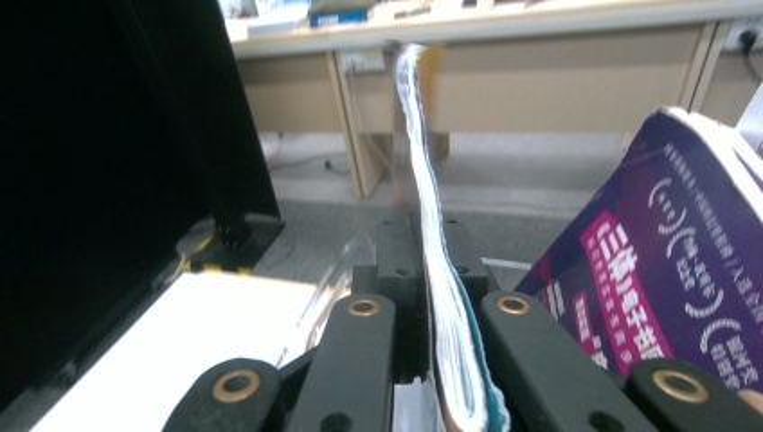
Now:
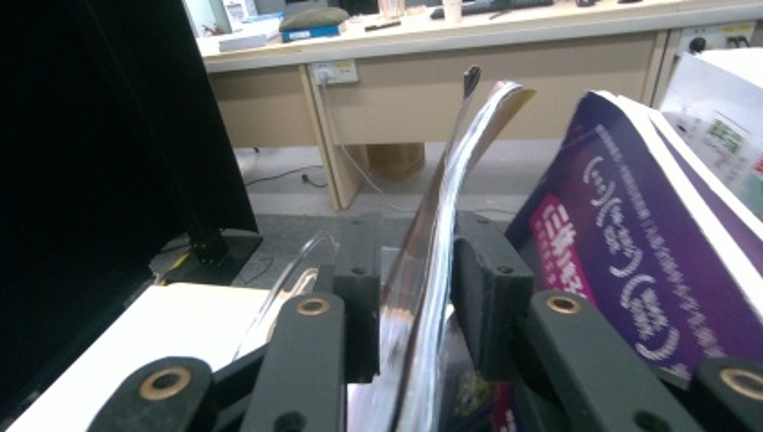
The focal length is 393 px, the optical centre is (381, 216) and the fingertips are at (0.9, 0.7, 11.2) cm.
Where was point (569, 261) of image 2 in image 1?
[631, 289]
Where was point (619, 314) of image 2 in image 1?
[699, 358]
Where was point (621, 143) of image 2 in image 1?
[696, 167]
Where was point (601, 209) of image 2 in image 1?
[672, 238]
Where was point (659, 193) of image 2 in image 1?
[743, 229]
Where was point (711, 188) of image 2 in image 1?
out of view
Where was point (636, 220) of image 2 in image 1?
[716, 256]
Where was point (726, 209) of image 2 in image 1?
out of view
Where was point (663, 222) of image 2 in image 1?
[749, 262]
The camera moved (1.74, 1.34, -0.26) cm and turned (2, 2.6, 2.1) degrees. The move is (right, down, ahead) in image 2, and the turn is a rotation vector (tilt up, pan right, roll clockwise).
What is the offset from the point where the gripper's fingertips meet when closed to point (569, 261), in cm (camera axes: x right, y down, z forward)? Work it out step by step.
In image 1: (631, 289)
Lens distortion: small
Without the rotation = (631, 289) rotated by (-2, -2.6, -2.1) degrees = (611, 292)
Shift in x = 611 - 569 = 42 px
Pixels from centre = 611 - 381 = 230 px
Depth = (focal length * move right - pixels from centre * move ahead) / shift = (393 * 1.74 - 230 * (-0.26)) / 42 = (683.82 - (-59.8)) / 42 = 743.62 / 42 = 17.7 cm
Right of the camera = (x - centre x) * depth / focal length = (569 - 381) * 17.7 / 393 = 8.5 cm
Down from the camera = (y - centre y) * depth / focal length = (261 - 216) * 17.7 / 393 = 2.0 cm
From the fingertips = (right, down, depth) - fingertips = (8.5, 2.0, 17.7) - (0.9, 0.7, 11.2) = (7.6, 1.3, 6.5) cm
Is that point where the fingertips would close? no
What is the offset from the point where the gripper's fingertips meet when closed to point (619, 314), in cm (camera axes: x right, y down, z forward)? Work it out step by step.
In image 1: (699, 358)
Lens distortion: small
Without the rotation = (699, 358) rotated by (-2, -2.6, -2.1) degrees = (679, 357)
Shift in x = 679 - 619 = 60 px
Pixels from centre = 679 - 381 = 298 px
Depth = (focal length * move right - pixels from centre * move ahead) / shift = (393 * 1.74 - 298 * (-0.26)) / 60 = (683.82 - (-77.48)) / 60 = 761.3 / 60 = 12.7 cm
Right of the camera = (x - centre x) * depth / focal length = (619 - 381) * 12.7 / 393 = 7.7 cm
Down from the camera = (y - centre y) * depth / focal length = (314 - 216) * 12.7 / 393 = 3.2 cm
From the fingertips = (right, down, depth) - fingertips = (7.7, 3.2, 12.7) - (0.9, 0.7, 11.2) = (6.8, 2.5, 1.5) cm
Is that point where the fingertips would close? no
